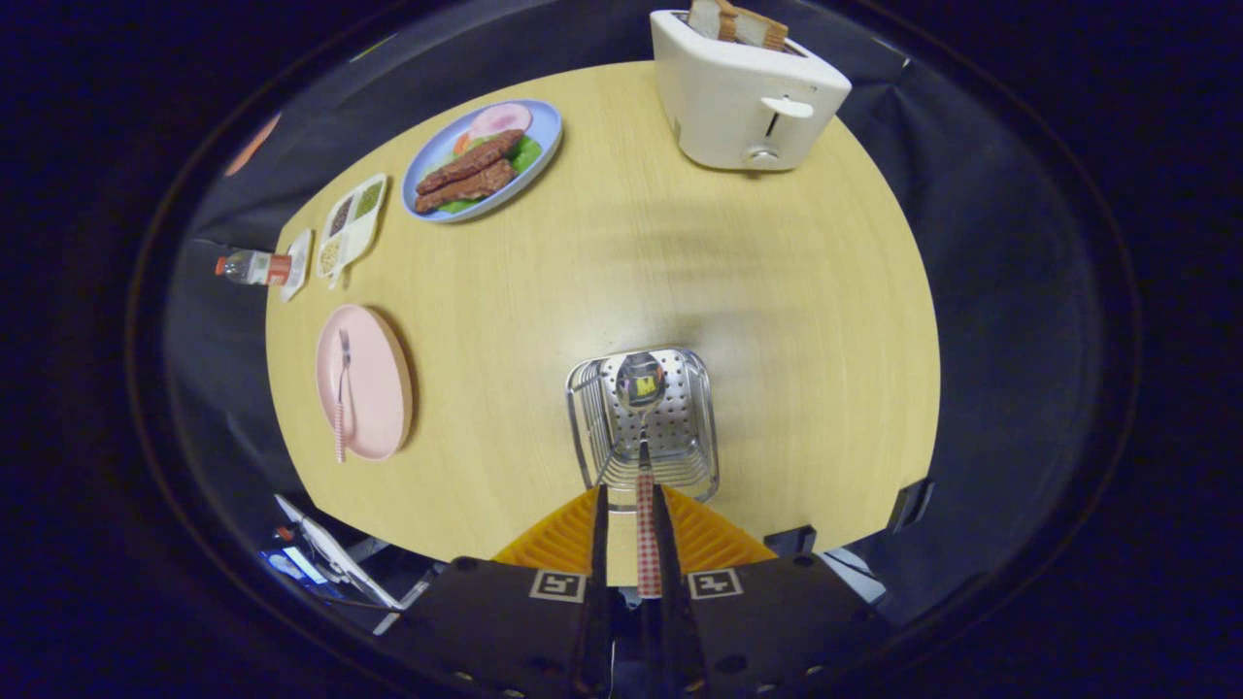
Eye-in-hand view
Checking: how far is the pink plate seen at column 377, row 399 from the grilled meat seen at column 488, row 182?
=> about 31.1 cm
